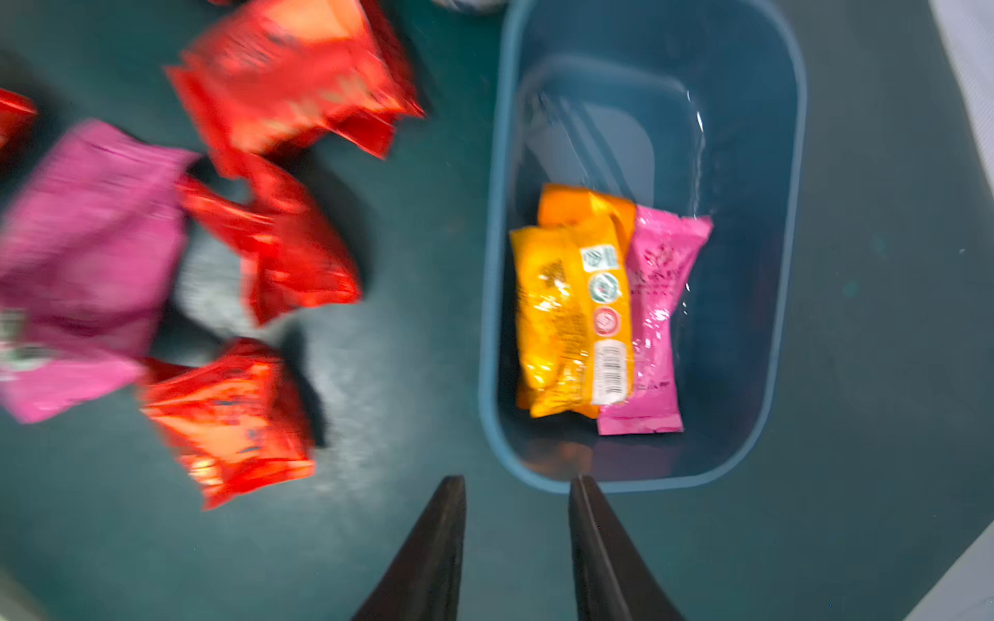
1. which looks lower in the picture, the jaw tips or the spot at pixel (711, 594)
the spot at pixel (711, 594)
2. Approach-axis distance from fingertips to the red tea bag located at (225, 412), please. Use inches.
2.7in
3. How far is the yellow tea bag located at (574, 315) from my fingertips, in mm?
105mm
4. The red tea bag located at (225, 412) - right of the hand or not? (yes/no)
no
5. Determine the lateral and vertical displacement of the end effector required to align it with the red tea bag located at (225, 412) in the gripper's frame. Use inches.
left: 5.4in / down: 1.3in
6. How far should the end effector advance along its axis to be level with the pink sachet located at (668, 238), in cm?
14.0cm
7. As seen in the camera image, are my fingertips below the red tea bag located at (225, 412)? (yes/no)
yes
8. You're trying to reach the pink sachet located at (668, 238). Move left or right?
right
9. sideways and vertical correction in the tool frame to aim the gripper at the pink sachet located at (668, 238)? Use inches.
right: 3.9in / up: 1.2in
